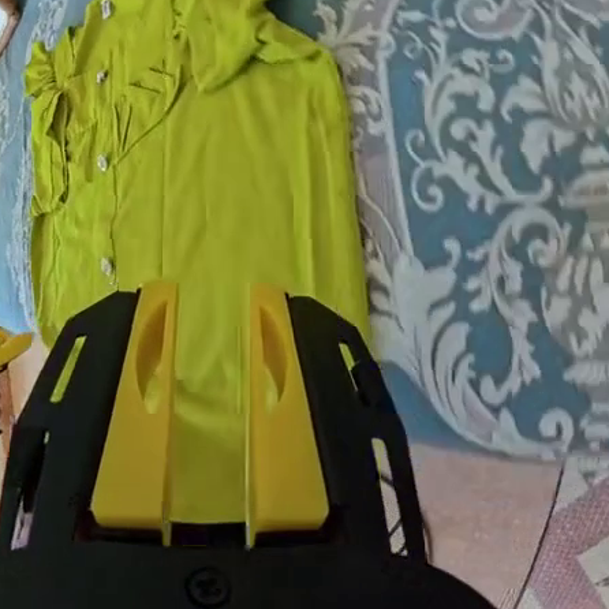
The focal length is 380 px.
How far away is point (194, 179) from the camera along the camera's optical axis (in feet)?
1.02

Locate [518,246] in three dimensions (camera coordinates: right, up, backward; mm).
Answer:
(111, 28, -184)

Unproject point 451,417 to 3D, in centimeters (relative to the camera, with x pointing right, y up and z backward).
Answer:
(8.5, -6.3, -20.9)

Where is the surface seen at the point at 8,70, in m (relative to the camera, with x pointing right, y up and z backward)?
(-0.731, 0.620, -0.670)

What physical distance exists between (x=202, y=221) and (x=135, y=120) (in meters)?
0.17

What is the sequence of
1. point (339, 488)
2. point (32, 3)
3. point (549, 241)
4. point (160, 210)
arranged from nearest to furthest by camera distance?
point (339, 488) → point (549, 241) → point (160, 210) → point (32, 3)

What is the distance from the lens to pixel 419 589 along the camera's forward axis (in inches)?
1.97

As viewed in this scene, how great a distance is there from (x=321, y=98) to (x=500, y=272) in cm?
14.9

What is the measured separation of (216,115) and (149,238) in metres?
0.14

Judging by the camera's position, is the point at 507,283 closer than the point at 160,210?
Yes

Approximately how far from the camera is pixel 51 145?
46.8cm

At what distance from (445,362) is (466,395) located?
0.02 metres

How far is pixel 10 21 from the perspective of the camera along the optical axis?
623mm

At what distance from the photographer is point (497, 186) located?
0.614 feet

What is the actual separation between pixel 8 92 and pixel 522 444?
114.3 cm

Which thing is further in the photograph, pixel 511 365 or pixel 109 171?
pixel 109 171

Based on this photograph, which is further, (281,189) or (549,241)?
(281,189)

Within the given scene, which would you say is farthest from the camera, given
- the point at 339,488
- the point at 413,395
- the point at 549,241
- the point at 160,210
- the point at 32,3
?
the point at 32,3

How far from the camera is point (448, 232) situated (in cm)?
20.4

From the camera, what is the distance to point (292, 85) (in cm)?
24.2

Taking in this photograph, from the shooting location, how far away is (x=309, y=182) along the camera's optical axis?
0.781ft

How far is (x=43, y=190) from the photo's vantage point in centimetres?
49.7

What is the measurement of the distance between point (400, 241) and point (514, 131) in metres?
0.09
